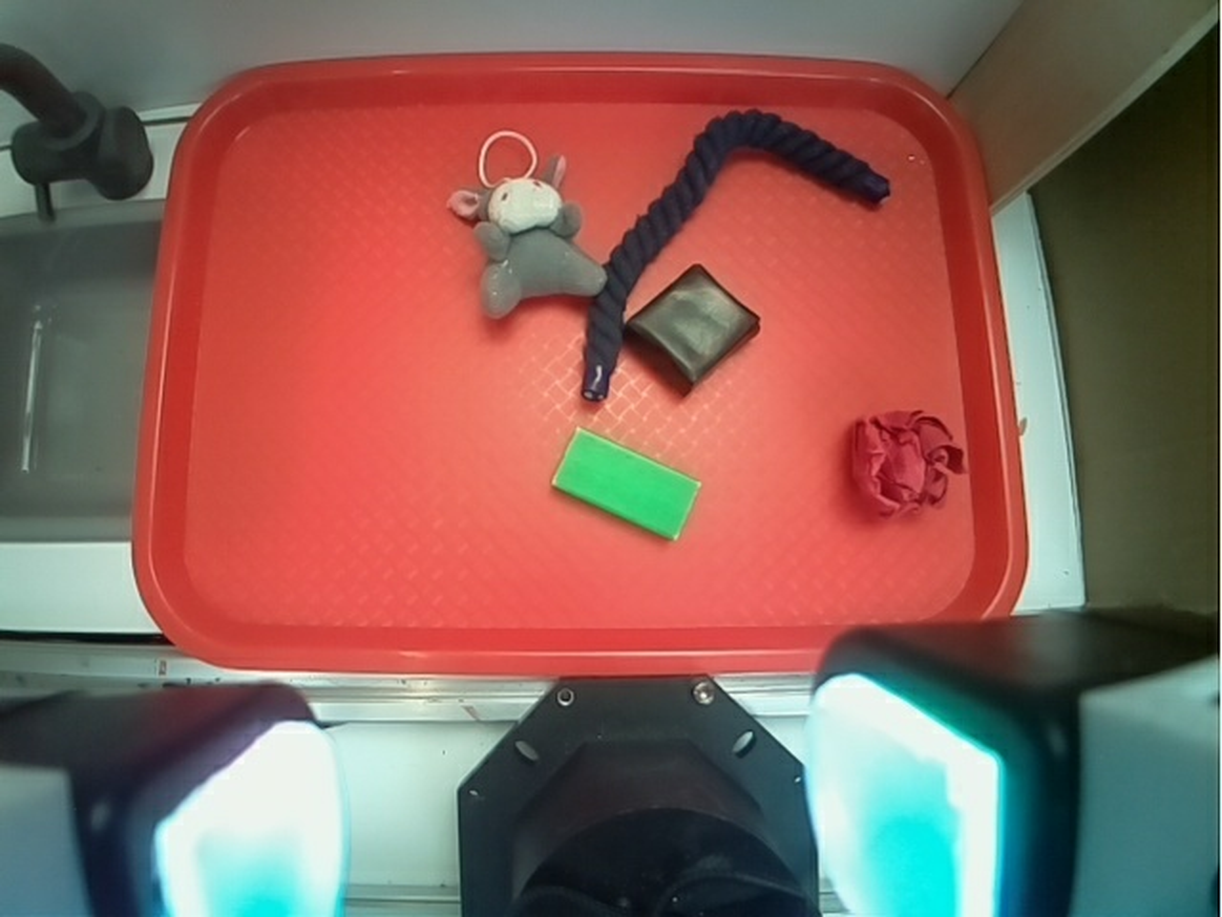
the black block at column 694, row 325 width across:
1.6 inches
